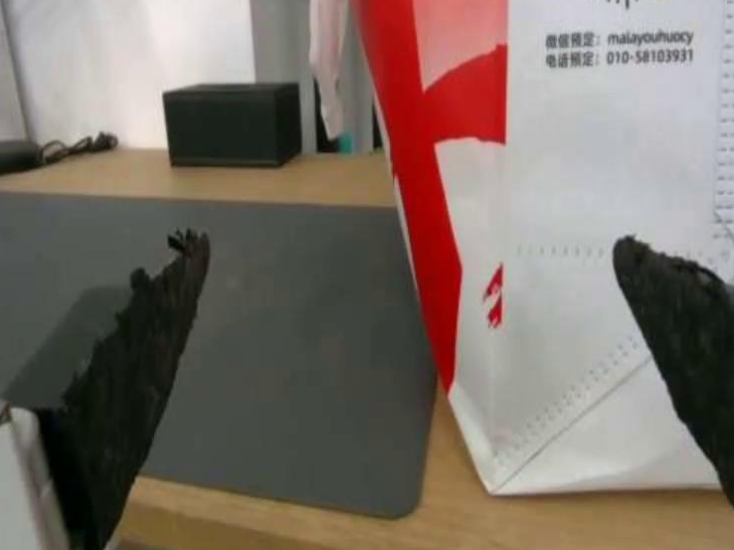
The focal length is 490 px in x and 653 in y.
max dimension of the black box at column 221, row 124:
22 cm
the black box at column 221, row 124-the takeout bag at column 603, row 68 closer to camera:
the takeout bag
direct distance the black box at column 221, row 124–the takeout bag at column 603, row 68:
69 cm
